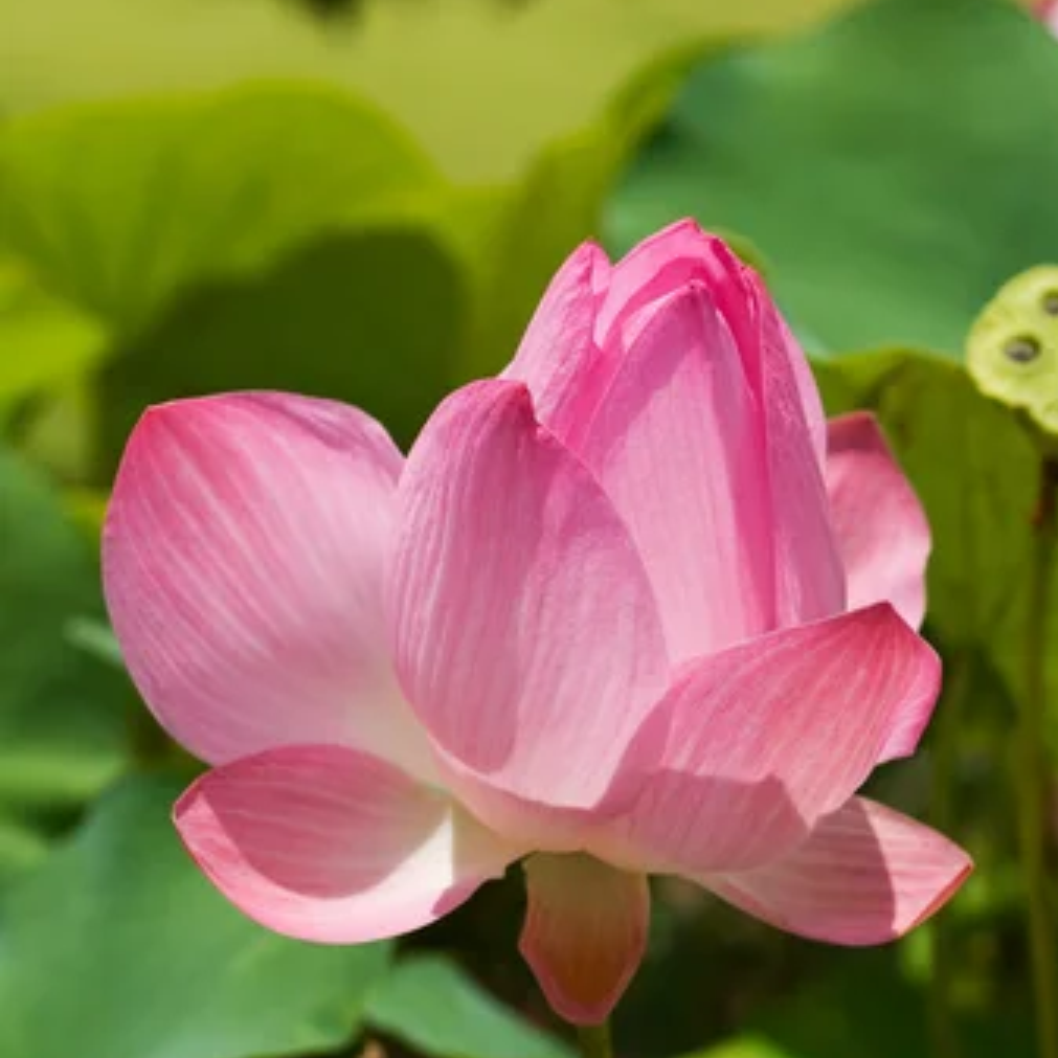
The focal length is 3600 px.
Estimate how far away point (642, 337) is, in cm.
71.6
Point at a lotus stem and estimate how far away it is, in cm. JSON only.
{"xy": [1047, 1025], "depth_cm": 92.1}
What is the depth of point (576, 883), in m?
0.737
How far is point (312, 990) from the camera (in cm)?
98.1
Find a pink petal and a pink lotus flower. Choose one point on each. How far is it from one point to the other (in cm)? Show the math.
Pink petal: pixel (519, 607), depth ≈ 71.1 cm
Pink lotus flower: pixel (544, 632), depth ≈ 70.9 cm
Difference in the image plane ≈ 0.7 cm
Depth difference = 71.1 − 70.9 = 0.2 cm
Straight-line distance = √(difference in the image plane² + depth difference²) = √(0.7² + 0.2²) = 0.7 cm
